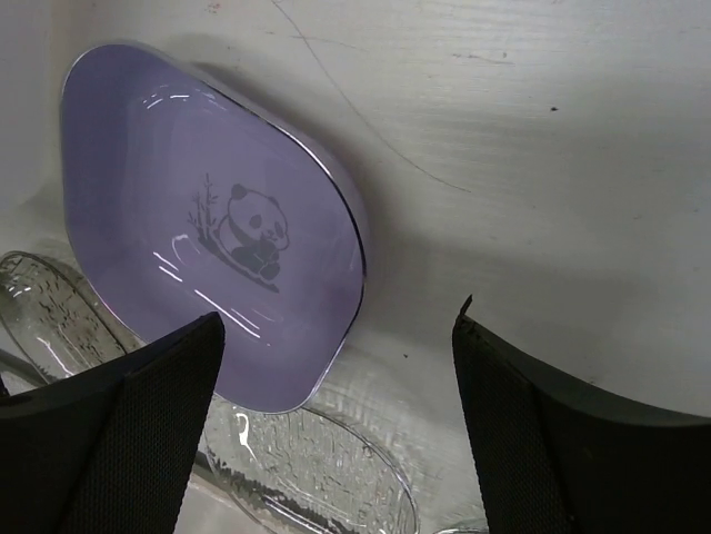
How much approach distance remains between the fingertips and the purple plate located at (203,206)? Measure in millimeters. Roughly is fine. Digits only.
75
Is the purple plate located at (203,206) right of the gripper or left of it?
left
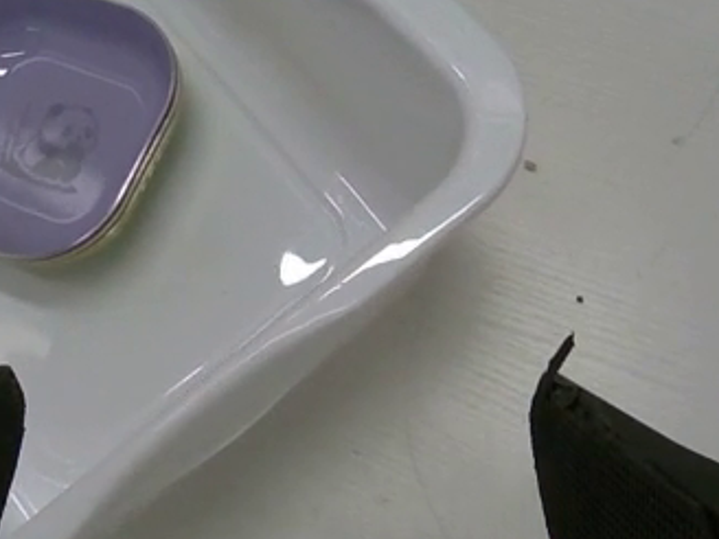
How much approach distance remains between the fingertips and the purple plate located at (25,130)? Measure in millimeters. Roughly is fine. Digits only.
280
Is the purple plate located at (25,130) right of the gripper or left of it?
left
